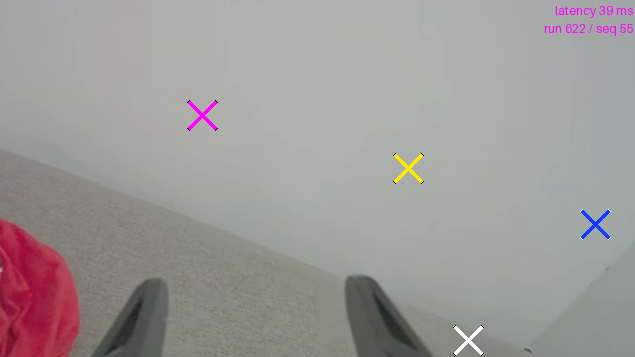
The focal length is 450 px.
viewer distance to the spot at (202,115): 56 cm
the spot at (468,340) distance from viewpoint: 50 cm
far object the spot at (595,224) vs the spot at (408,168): the spot at (595,224)
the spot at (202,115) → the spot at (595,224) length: 63 cm
